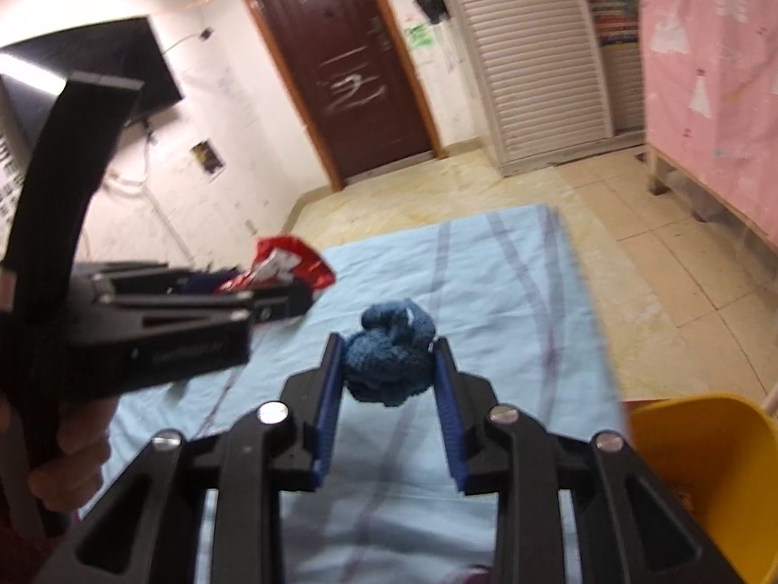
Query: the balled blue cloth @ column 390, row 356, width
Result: Something like 2.9 centimeters.
